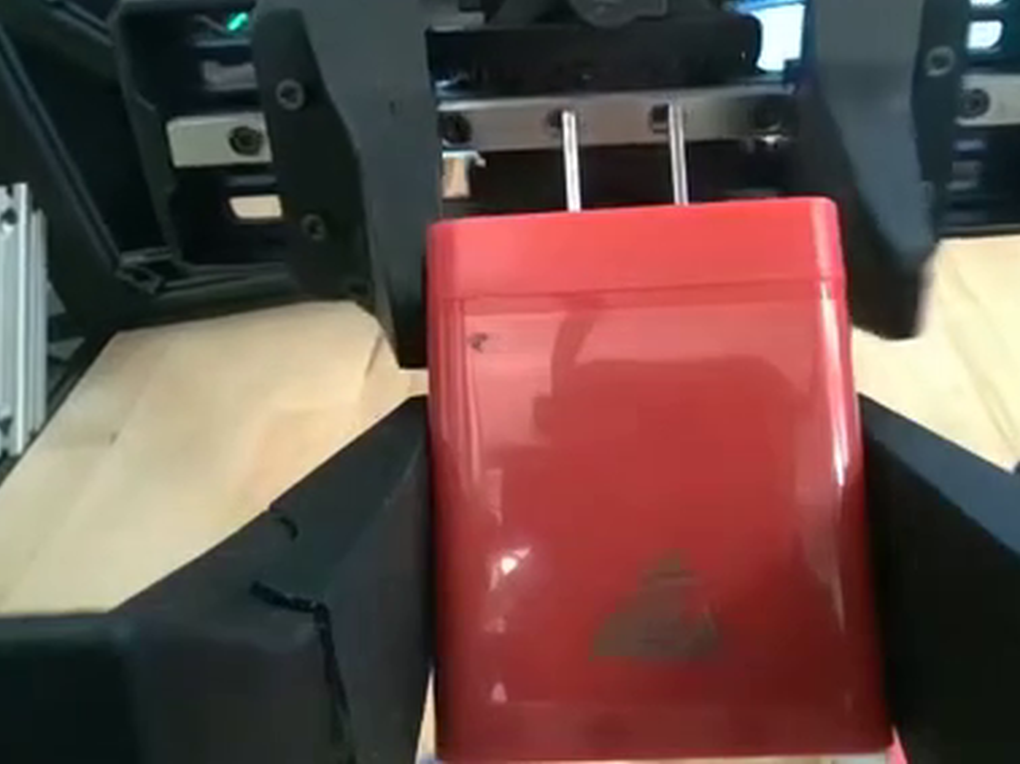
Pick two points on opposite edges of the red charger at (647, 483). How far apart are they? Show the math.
Actual size ≈ 4.3 cm
Edges: (434, 487), (861, 479)
Apparent size = √((861 - 434)² + (487 - 479)²) = 427 px
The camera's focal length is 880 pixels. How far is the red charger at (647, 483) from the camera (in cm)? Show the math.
Depth = focal length × actual size / apparent size = 880 × 4.3 / 427 = 8.9 cm
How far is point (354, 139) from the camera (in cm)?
12.3
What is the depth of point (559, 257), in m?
0.093
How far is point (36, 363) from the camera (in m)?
0.476
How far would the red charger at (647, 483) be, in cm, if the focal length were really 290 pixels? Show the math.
Depth = focal length × actual size / apparent size = 290 × 4.3 / 427 = 2.9 cm
